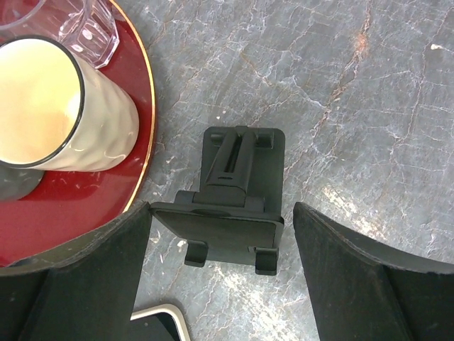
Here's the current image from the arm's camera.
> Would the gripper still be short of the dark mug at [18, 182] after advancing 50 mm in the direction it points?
Yes
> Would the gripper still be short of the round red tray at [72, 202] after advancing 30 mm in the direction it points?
Yes
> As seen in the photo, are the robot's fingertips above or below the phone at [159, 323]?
Above
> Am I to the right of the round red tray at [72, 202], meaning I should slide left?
Yes
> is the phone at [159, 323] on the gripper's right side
No
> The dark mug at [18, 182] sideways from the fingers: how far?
18.2 cm left
